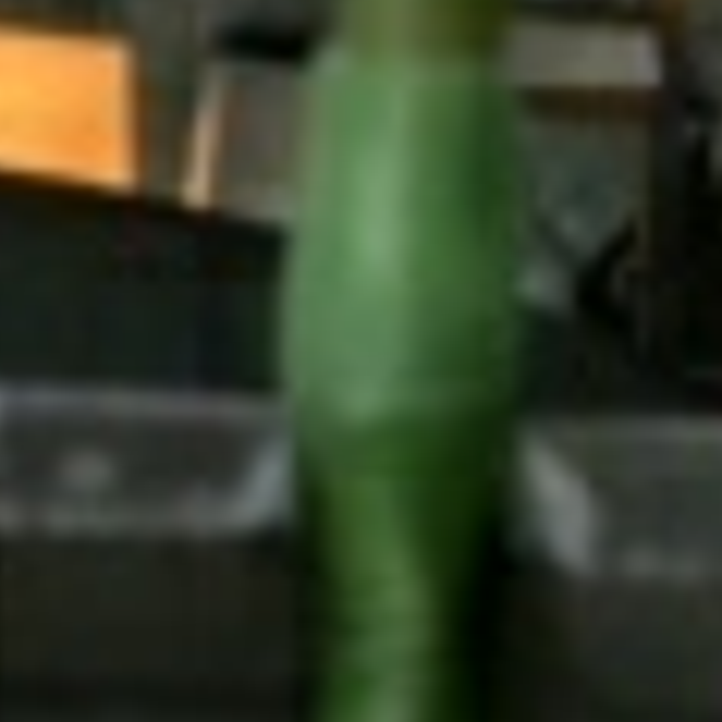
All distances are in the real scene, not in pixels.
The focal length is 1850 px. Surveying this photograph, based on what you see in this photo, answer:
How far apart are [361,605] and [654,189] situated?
1602mm

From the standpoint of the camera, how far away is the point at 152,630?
6.2 cm

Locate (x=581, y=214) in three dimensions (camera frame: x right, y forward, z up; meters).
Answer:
(0.273, 2.301, 0.183)

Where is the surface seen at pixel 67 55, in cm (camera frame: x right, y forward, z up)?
(-35.5, 221.8, 37.1)

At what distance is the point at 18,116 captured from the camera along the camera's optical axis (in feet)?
7.267

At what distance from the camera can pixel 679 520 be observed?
0.063 meters

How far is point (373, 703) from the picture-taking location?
0.073m

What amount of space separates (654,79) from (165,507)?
1637mm

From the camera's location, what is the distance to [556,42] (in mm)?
1615

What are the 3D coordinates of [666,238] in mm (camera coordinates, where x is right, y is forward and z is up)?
(267, 1628, 108)

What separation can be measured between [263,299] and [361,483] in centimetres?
95.7

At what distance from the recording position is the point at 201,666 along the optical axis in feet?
0.205

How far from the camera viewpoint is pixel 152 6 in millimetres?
2121

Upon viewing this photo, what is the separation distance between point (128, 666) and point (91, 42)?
2214mm

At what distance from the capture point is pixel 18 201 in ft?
3.535

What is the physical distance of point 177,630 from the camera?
62 millimetres
